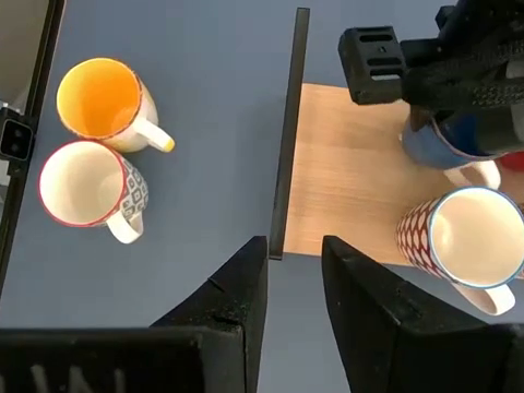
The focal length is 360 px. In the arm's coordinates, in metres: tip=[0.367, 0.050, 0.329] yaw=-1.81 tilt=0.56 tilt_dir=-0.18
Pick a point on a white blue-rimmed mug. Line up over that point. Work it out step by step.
White blue-rimmed mug: at (463, 236)
Going straight down, the gripper lands at: (288, 264)
Offset right in the picture ~ 0.146 m
Offset up in the picture ~ 0.022 m
Picture right, in the arm's axes = (cos(yaw), sin(yaw)) = (cos(-1.81), sin(-1.81)) = (-0.237, -0.972)
Picture up, in the arm's axes = (-sin(yaw), cos(yaw)) = (0.972, -0.237)
Move = offset right * picture right + offset up * picture up = 0.146 * (-0.237, -0.972) + 0.022 * (0.972, -0.237) = (-0.013, -0.147) m
Target = tip + move = (0.367, 0.050) + (-0.013, -0.147) = (0.354, -0.097) m
Length of the move = sqrt((-0.013)**2 + (-0.147)**2) = 0.148 m
Already lined up (within 0.02 m)? 0.148 >= 0.02, so no
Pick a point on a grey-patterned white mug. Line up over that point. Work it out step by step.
Grey-patterned white mug: at (92, 186)
Going straight down, the gripper lands at: (288, 264)
Offset right in the picture ~ -0.217 m
Offset up in the picture ~ 0.084 m
Picture right, in the arm's axes = (cos(yaw), sin(yaw)) = (cos(-1.81), sin(-1.81)) = (-0.237, -0.972)
Picture up, in the arm's axes = (-sin(yaw), cos(yaw)) = (0.972, -0.237)
Move = offset right * picture right + offset up * picture up = -0.217 * (-0.237, -0.972) + 0.084 * (0.972, -0.237) = (0.133, 0.191) m
Target = tip + move = (0.367, 0.050) + (0.133, 0.191) = (0.500, 0.241) m
Length of the move = sqrt(0.133**2 + 0.191**2) = 0.233 m
Already lined up (within 0.02 m)? 0.233 >= 0.02, so no
